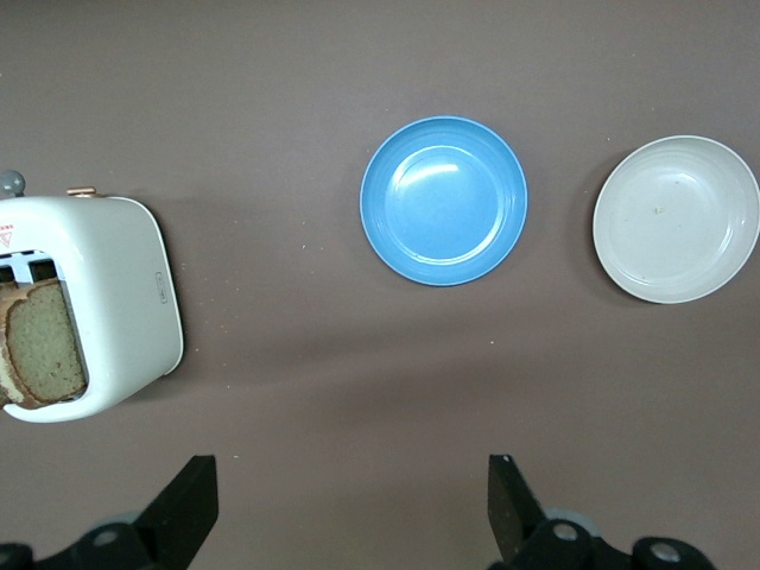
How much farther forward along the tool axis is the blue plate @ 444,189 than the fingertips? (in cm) approximately 41.1 cm
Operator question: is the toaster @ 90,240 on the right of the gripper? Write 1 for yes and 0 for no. 0
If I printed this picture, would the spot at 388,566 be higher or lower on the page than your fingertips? lower
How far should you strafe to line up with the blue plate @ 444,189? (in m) right by 0.084 m
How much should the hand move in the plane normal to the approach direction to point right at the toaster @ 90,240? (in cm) left by 27.5 cm / up by 8.6 cm
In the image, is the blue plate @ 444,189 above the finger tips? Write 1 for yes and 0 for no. 1
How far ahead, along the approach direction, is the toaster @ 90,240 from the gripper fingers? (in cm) approximately 28.7 cm
